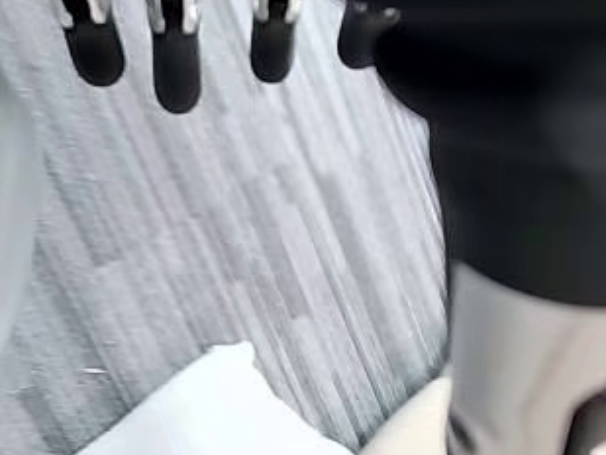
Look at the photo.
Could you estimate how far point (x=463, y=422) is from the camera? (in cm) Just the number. 8.7
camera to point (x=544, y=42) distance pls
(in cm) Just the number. 5.9
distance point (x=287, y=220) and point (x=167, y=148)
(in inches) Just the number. 8.3
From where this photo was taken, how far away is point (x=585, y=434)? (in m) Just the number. 0.080
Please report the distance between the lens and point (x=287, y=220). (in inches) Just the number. 32.5
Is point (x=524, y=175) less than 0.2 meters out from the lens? yes
